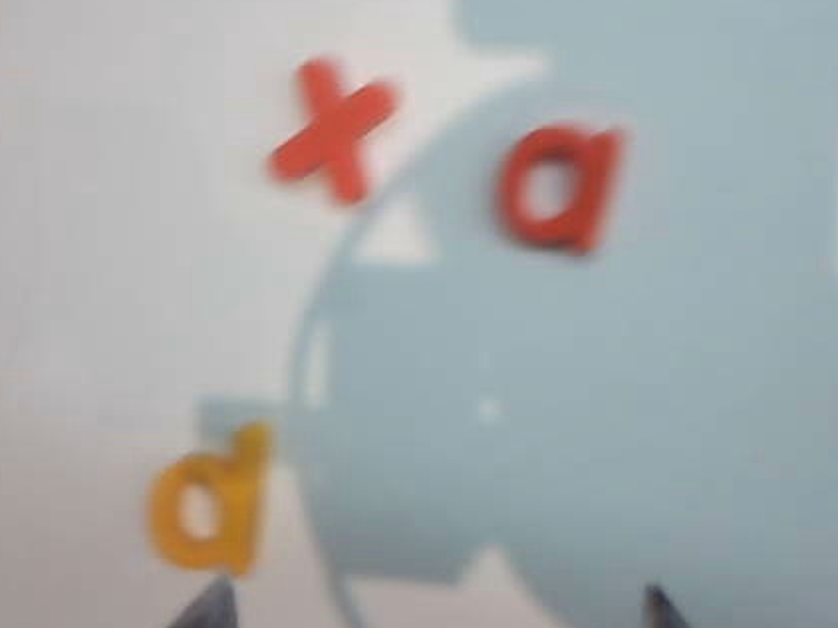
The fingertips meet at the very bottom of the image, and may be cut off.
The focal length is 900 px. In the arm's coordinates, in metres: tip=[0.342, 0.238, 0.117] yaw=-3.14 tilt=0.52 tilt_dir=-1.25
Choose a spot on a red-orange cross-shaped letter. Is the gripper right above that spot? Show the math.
Red-orange cross-shaped letter: pixel (326, 146)
Spot straight below the gripper: (558, 421)
Offset right in the picture ≈ -0.045 m
Offset up in the picture ≈ 0.053 m
Picture right, in the arm's axes = (cos(yaw), sin(yaw)) = (cos(-3.14), sin(-3.14)) = (-1.000, -0.002)
Picture up, in the arm's axes = (-sin(yaw), cos(yaw)) = (0.002, -1.000)
Move = offset right × picture right + offset up × picture up = -0.045 × (-1.000, -0.002) + 0.053 × (0.002, -1.000) = (0.045, -0.053) m
Target = tip + move = (0.342, 0.238) + (0.045, -0.053) = (0.387, 0.185) m
Distance to move = √(0.045² + (-0.053)²) = 0.070 m
Lined up (within 0.02 m)? 0.070 ≥ 0.02, so no
